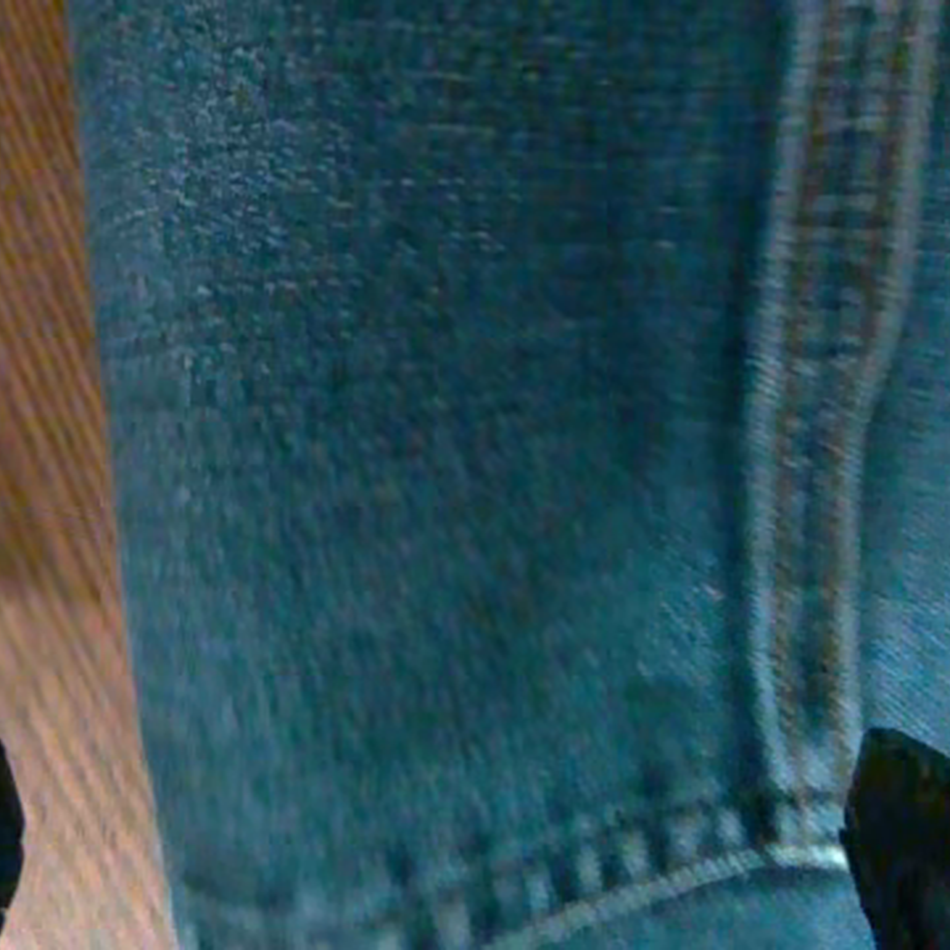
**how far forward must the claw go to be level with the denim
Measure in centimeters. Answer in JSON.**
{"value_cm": 2.5}

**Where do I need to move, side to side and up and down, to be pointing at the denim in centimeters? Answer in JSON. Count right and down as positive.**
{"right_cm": 3.0, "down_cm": -4.4}

